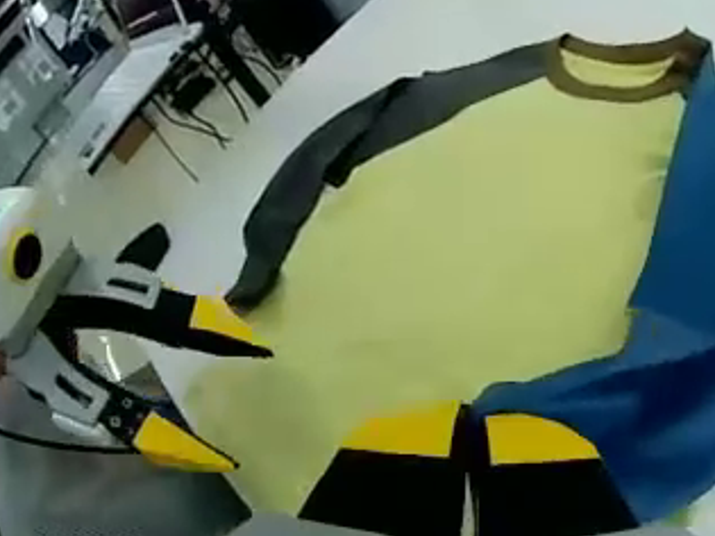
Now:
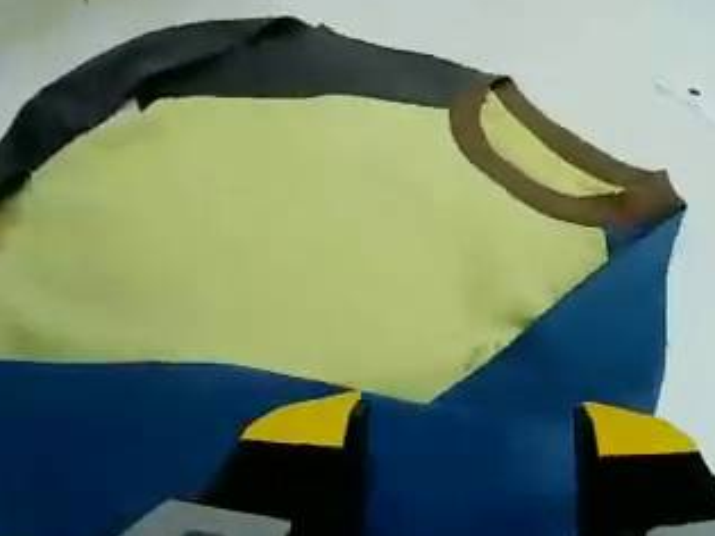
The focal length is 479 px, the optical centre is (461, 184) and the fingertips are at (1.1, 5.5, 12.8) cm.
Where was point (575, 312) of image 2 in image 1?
[685, 141]
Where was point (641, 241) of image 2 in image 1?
[697, 81]
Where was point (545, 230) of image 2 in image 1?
[646, 111]
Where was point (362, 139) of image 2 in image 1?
[503, 124]
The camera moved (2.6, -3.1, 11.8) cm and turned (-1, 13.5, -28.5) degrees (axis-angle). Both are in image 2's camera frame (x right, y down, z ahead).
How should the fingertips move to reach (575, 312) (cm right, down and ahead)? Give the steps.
Same point in image 1: (685, 141)
Lens distortion: large, but it has little effect on this depth
With the camera's turn undone = (685, 141) rotated by (1, -13.5, 28.5) degrees = (559, 214)
Shift in y = 214 − 312 = -98 px
Pixels from centre = 214 − 184 = 30 px
Depth = (focal length × move down − pixels from centre × move ahead) / shift = (479 × (-3.1) − 30 × 11.8) / (-98) = (-1484.9 − 354) / (-98) = -1838.9 / (-98) = 18.8 cm
Right of the camera ≈ 4.7 cm
Down from the camera ≈ 5.2 cm
Offset = (right, down, depth) − fingertips = (4.7, 5.2, 18.8) − (1.1, 5.5, 12.8) = (3.6, -0.3, 6.0) cm
Between the fingers? no
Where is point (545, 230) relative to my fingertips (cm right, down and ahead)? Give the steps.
Same point in image 1: (646, 111)
Lens distortion: small
With the camera's turn undone = (646, 111) rotated by (1, -13.5, 28.5) degrees = (543, 172)
Shift in y = 172 − 230 = -58 px
Pixels from centre = 172 − 184 = -12 px
Depth = (focal length × move down − pixels from centre × move ahead) / shift = (479 × (-3.1) − (-12) × 11.8) / (-58) = (-1484.9 − (-141.6)) / (-58) = -1343.3 / (-58) = 23.2 cm
Right of the camera = (x − centre x) × depth / focal length = (545 − 461) × 23.2 / 479 = 4.1 cm
Down from the camera = (y − centre y) × depth / focal length = (230 − 184) × 23.2 / 479 = 2.2 cm
Offset = (right, down, depth) − fingertips = (4.1, 2.2, 23.2) − (1.1, 5.5, 12.8) = (3.0, -3.3, 10.4) cm
Between the fingers? no
